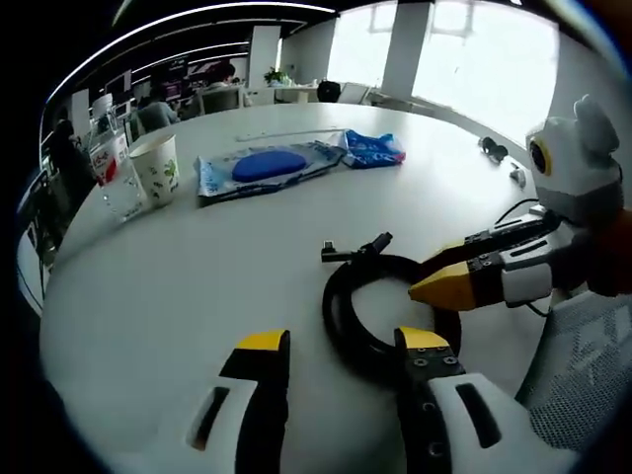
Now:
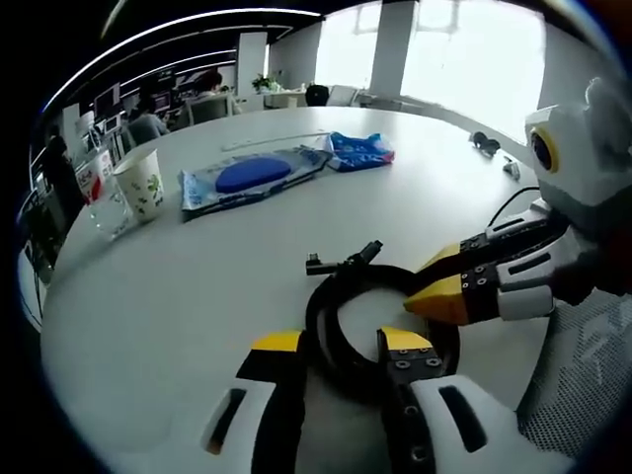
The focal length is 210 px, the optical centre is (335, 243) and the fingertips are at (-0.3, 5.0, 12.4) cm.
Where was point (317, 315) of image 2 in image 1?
[331, 300]
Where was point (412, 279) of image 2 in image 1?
[418, 270]
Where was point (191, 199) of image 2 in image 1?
[207, 186]
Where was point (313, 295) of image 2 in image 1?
[329, 281]
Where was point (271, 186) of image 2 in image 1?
[286, 178]
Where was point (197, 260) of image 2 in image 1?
[213, 244]
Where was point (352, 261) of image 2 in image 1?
[364, 250]
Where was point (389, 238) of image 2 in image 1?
[398, 231]
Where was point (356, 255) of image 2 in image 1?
[369, 245]
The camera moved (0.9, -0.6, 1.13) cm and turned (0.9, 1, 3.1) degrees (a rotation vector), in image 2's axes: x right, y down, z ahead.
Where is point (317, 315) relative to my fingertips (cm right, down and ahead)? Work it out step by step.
Same point in image 1: (331, 300)
Lens distortion: too large to triangulate
Estimated depth: about 12.7 cm
Right of the camera: about -1.2 cm
Down from the camera: about 4.6 cm
Offset = (right, down, depth) - fingertips = (-1.2, 4.6, 12.7) - (-0.3, 5.0, 12.4) = (-0.9, -0.4, 0.3) cm
Between the fingers? yes
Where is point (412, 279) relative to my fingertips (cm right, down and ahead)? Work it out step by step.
Same point in image 1: (418, 270)
Lens distortion: small
With the camera's turn undone = (418, 270) rotated by (-0.9, -1, -3.1) degrees = (415, 269)
Disparity in y = 269 - 279 = -10 px
Pixels from centre = 269 - 243 = 26 px
Depth = (focal length * move down - pixels from centre * move ahead) / disparity = (210 * (-0.6) - 26 * 1.13) / (-10) = (-126 - 29.38) / (-10) = -155.38 / (-10) = 15.5 cm
Right of the camera: about 6.0 cm
Down from the camera: about 2.9 cm
Offset = (right, down, depth) - fingertips = (6.0, 2.9, 15.5) - (-0.3, 5.0, 12.4) = (6.3, -2.1, 3.1) cm
Between the fingers? no
